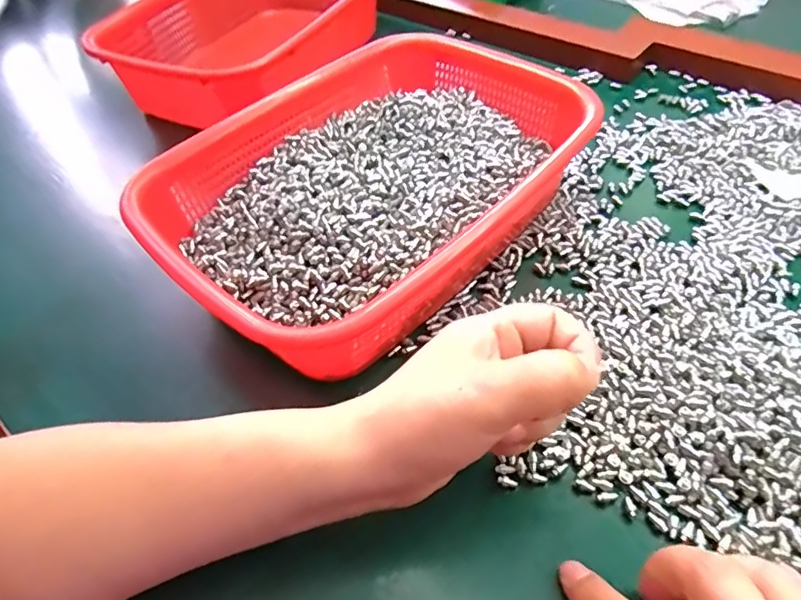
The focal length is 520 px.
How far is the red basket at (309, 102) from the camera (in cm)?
36.0
